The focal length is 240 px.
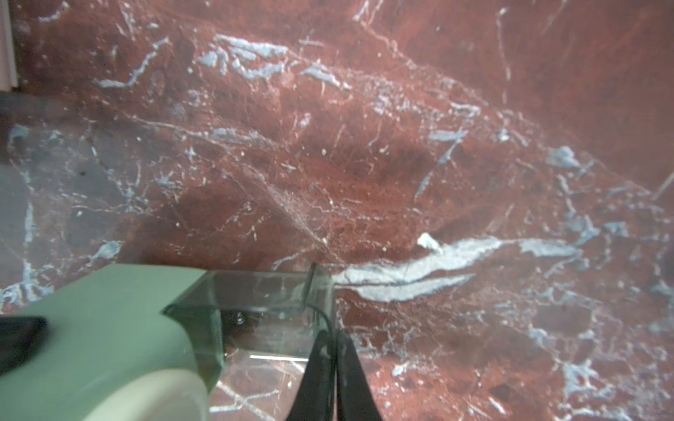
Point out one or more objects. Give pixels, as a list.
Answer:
- clear tray (262, 313)

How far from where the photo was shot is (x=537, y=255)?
94mm

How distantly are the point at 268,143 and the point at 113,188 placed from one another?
7.8 centimetres

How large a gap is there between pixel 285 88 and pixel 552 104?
0.097m

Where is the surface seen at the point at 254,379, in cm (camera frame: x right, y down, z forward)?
(-3.9, 8.2, 12.2)

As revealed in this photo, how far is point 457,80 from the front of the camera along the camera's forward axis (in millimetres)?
85

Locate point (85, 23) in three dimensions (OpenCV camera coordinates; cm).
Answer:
(-10.1, -7.0, 9.7)

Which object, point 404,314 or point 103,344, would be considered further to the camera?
point 404,314

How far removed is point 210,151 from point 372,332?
0.104 metres

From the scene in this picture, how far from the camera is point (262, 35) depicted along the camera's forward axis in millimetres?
90

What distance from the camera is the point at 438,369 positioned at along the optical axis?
0.355 ft

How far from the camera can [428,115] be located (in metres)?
0.088

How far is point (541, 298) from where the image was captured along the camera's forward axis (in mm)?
97

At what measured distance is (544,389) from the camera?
0.104 meters

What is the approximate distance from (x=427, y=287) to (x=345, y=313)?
0.123 feet

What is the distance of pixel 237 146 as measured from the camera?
0.099m

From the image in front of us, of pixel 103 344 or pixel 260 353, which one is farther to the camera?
pixel 260 353
